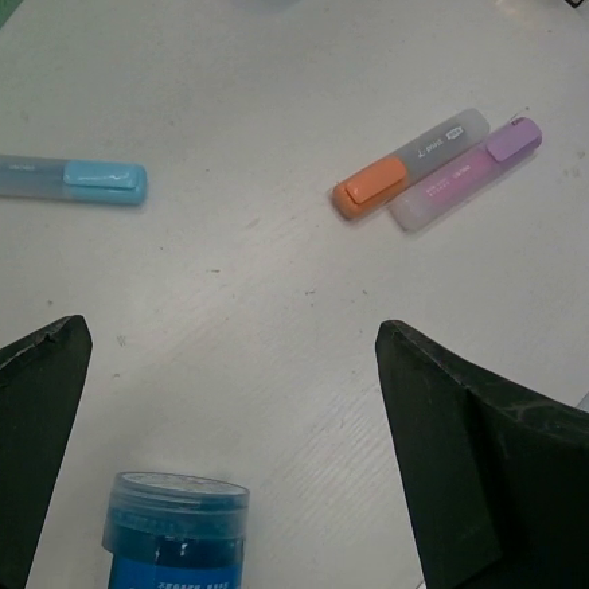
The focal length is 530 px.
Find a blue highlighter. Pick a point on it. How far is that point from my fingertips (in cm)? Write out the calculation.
Where the fingertips would meet: at (230, 330), depth ≈ 14.9 cm
Blue highlighter: at (45, 176), depth ≈ 29.7 cm
Forward = object depth - fingertip depth = 29.7 - 14.9 = 14.8 cm
Right of the fingertips ≈ -11.0 cm
Down from the fingertips ≈ -7.0 cm
Straight-line distance = √(forward² + right² + down²) = √(14.8² + (-11.0)² + (-7.0)²) = 19.7 cm
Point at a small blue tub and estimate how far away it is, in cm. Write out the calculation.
Location: (175, 529)
Edges: (104, 530), (245, 530)
Apparent size = 245 - 104 = 141 px
True size ≈ 6.1 cm
Depth = focal length × true size / apparent size = 530 × 6.1 / 141 = 22.9 cm
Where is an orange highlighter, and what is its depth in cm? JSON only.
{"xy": [408, 166], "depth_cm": 32.7}
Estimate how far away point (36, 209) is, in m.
0.306
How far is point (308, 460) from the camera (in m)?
0.288
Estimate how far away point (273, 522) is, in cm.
27.7
